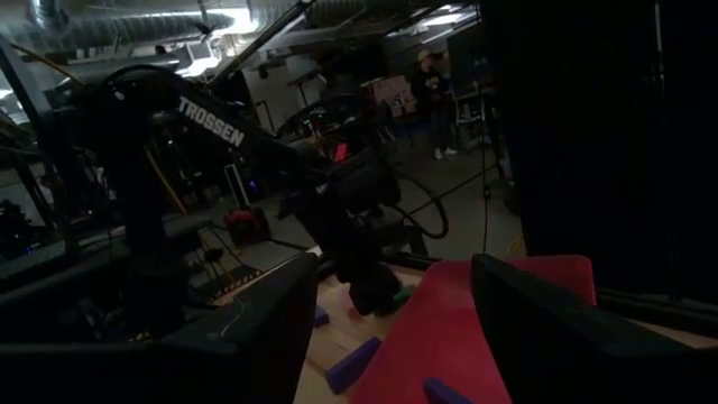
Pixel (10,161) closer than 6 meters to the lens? yes
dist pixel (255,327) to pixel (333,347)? 0.46 meters
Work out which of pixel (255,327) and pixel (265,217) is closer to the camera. pixel (255,327)
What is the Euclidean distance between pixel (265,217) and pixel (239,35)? 2.53 meters
